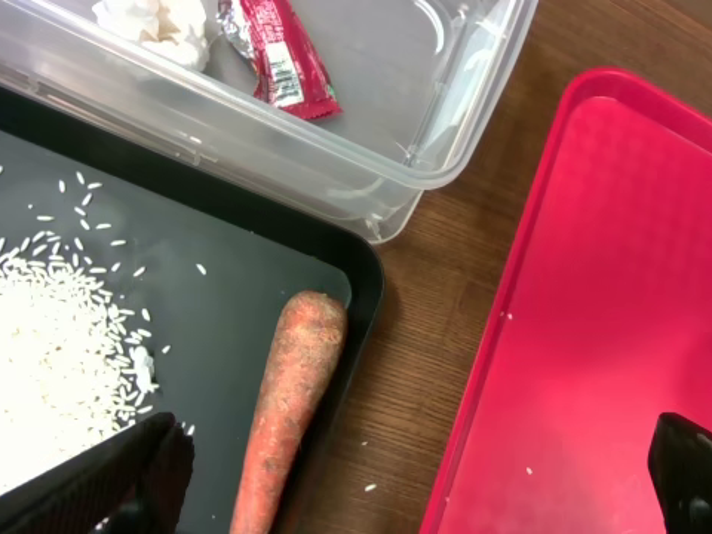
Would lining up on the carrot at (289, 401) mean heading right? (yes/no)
No.

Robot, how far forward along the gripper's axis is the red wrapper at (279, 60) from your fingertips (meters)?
0.221 meters more.

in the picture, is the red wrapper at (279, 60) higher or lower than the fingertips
In the picture, the red wrapper at (279, 60) appears higher than the fingertips.

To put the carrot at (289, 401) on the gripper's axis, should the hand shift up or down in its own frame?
For pointing at the carrot at (289, 401), the required vertical shift in the gripper frame is down.

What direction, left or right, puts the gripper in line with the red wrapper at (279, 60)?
Easy: left.

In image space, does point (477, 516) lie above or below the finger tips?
Point (477, 516) appears below the finger tips in the frame.

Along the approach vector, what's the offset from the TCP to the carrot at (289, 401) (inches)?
Estimated 4.1 inches.

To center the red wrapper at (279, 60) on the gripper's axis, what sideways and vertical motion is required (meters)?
It's 0.078 meters left and 0.058 meters up in the gripper's frame.

